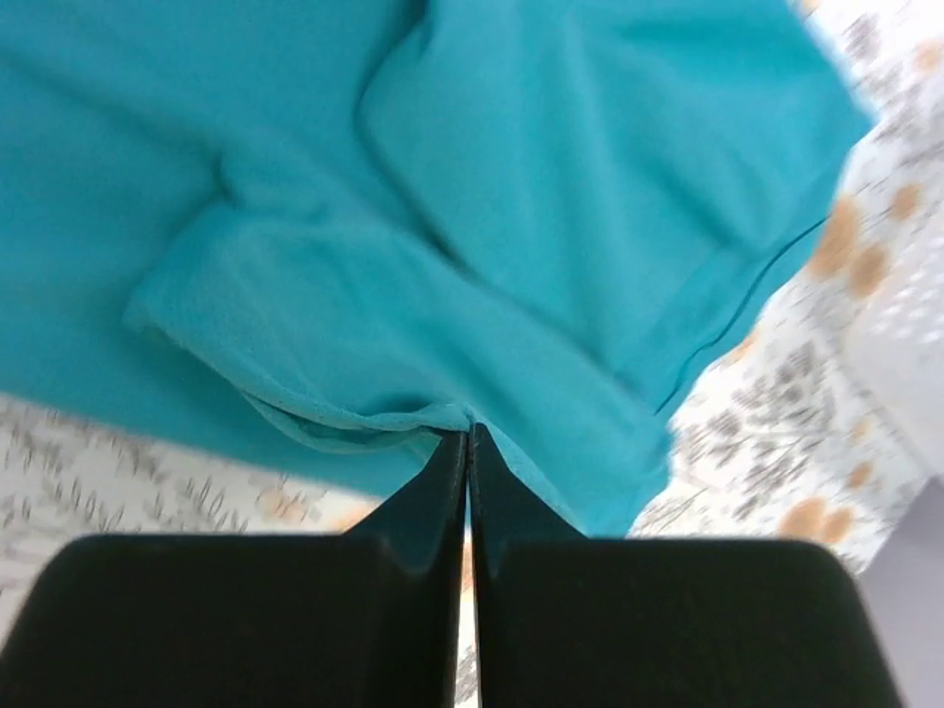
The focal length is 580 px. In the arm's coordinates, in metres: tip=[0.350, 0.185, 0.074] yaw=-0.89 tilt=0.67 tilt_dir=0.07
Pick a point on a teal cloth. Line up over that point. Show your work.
Teal cloth: pixel (310, 232)
Going straight down, the gripper lands at: (403, 370)
Offset right in the image ≈ -0.026 m
Offset up in the image ≈ 0.047 m
Image right, in the arm's axes = (cos(yaw), sin(yaw)) = (cos(-0.89), sin(-0.89)) = (0.629, -0.777)
Image up, in the arm's axes = (-sin(yaw), cos(yaw)) = (0.777, 0.629)
Move = offset right × image right + offset up × image up = -0.026 × (0.629, -0.777) + 0.047 × (0.777, 0.629) = (0.020, 0.050) m
Goal = tip + move = (0.350, 0.185) + (0.020, 0.050) = (0.370, 0.235) m
Length of the move = √(0.020² + 0.050²) = 0.054 m
Lined up before the move (within 0.02 m)? 0.054 ≥ 0.02, so no
